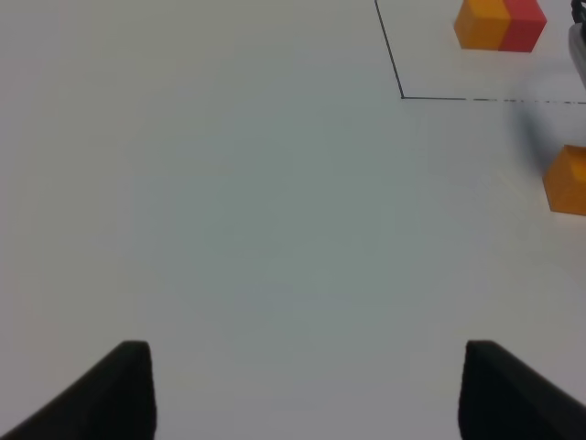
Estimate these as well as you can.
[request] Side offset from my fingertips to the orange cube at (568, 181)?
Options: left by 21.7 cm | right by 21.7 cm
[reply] right by 21.7 cm
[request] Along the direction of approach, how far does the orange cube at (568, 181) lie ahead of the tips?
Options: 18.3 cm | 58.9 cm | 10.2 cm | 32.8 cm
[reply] 32.8 cm
